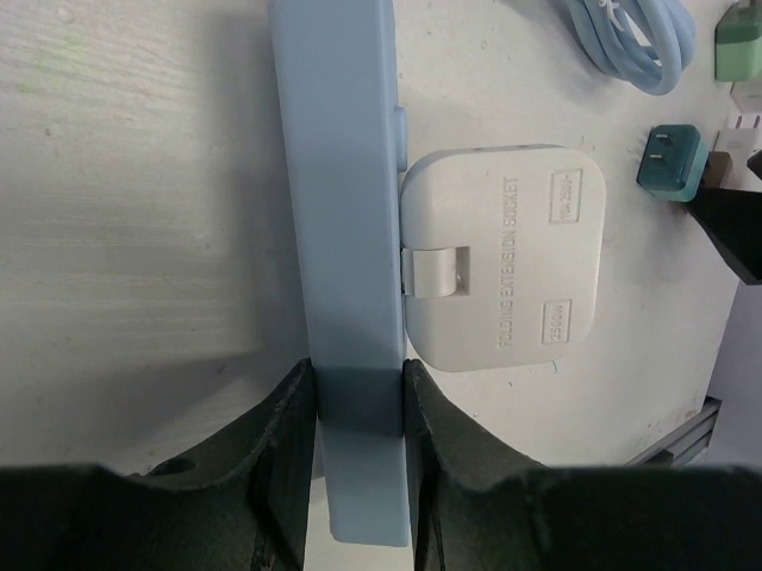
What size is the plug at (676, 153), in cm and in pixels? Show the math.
True size ≈ 4.5 cm
Opposite edges: (663, 197), (685, 125)
Apparent size = sqrt((685 - 663)^2 + (197 - 125)^2) = 75 px
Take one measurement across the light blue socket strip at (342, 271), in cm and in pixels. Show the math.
True size ≈ 2.5 cm
Opposite edges: (302, 276), (399, 266)
Apparent size = sqrt((399 - 302)^2 + (276 - 266)^2) = 98 px
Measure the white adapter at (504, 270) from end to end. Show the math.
True size ≈ 6.1 cm
Opposite edges: (501, 148), (507, 366)
Apparent size = sqrt((507 - 501)^2 + (366 - 148)^2) = 218 px
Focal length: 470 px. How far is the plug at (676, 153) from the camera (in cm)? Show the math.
Distance = focal length * true size / apparent size = 470 * 4.5 / 75 = 28.2 cm
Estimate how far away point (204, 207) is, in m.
0.130
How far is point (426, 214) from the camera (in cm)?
11.6
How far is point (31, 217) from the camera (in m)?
0.106
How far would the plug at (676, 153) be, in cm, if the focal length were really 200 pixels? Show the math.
Distance = focal length * true size / apparent size = 200 * 4.5 / 75 = 12.0 cm
